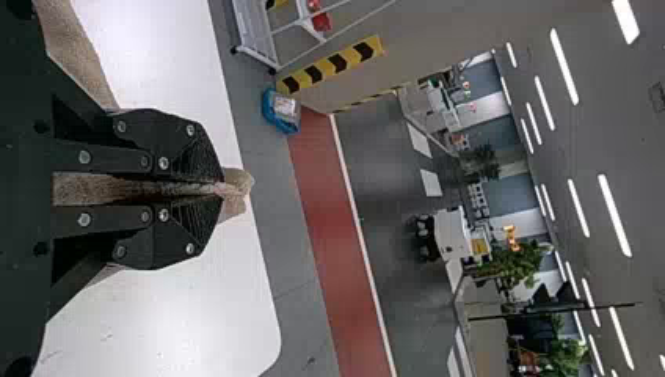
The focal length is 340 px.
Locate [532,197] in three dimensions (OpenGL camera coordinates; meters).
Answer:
(7.743, -0.398, -13.455)

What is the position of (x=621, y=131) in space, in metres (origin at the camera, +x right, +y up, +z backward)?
(3.355, 0.660, -3.982)

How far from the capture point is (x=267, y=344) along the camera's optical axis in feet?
1.781

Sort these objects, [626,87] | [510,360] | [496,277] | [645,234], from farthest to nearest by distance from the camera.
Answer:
[510,360]
[496,277]
[645,234]
[626,87]

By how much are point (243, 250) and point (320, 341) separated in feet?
5.810

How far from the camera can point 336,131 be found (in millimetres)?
3299

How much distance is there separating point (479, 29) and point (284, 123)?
1.398m

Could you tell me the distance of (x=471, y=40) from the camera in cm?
229.4

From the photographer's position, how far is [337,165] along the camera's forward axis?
10.152 feet

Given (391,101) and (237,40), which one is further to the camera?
(391,101)

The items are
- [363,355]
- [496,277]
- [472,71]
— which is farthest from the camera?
[472,71]

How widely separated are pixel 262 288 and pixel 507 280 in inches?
339.44

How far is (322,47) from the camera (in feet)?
7.336

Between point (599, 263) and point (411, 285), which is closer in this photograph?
point (411, 285)

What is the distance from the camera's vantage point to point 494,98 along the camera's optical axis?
13419 millimetres

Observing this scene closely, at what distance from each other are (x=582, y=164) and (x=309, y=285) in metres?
6.015

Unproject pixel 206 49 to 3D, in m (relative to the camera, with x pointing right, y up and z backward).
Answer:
(-0.238, 0.249, -0.613)

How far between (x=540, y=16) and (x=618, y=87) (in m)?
2.368

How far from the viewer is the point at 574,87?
522.1 cm

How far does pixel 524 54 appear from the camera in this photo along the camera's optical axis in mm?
8254

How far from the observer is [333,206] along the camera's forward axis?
2.776 meters

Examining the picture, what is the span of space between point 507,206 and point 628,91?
11.154 metres

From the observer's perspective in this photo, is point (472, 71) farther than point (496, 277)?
Yes
